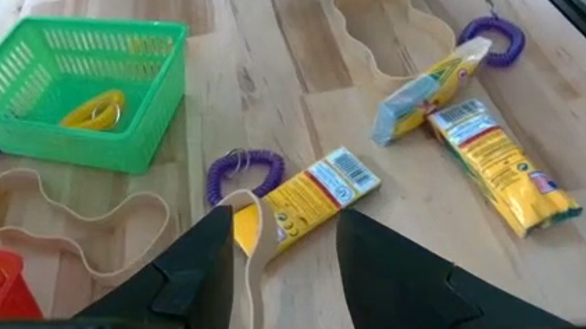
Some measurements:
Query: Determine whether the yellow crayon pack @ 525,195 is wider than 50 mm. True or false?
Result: False
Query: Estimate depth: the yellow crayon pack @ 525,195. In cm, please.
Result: 24.6 cm
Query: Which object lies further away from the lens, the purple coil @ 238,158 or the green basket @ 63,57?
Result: The green basket
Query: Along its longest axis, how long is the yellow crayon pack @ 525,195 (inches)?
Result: 3.7 in
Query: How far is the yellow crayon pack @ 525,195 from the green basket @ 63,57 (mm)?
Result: 357 mm
